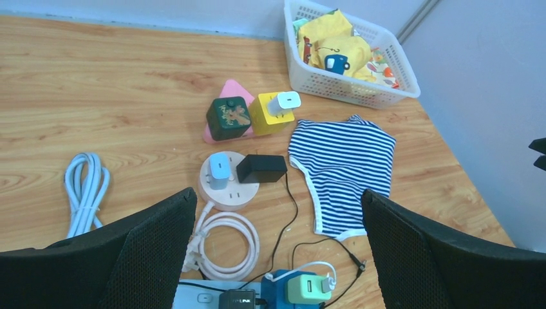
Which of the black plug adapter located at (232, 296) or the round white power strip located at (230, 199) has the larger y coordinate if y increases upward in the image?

The round white power strip

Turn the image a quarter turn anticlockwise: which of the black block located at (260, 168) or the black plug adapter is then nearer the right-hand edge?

The black plug adapter

